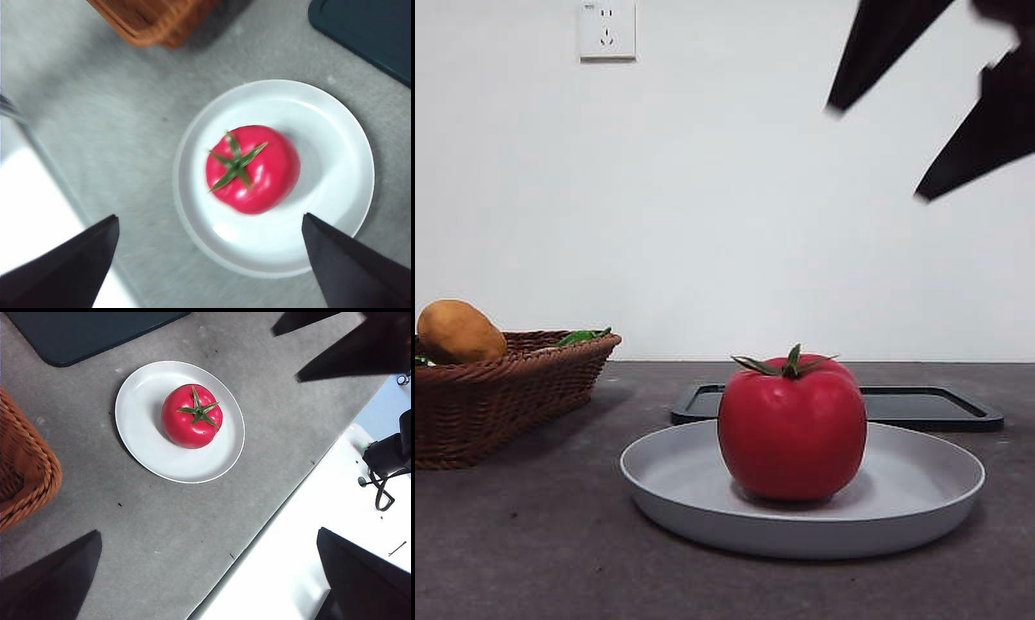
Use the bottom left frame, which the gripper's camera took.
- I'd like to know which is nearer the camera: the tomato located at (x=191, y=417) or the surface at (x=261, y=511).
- The tomato located at (x=191, y=417), I think.
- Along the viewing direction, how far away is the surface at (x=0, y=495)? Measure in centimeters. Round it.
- Looks like 30cm.
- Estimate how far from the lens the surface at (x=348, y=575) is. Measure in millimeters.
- The surface at (x=348, y=575) sits about 97mm away.
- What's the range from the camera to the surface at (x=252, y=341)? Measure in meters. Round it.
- About 0.54m from the camera.
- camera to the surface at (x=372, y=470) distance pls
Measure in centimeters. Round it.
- I'd estimate 54cm.
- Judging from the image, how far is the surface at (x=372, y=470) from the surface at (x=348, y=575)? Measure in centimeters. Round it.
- Estimated: 52cm.
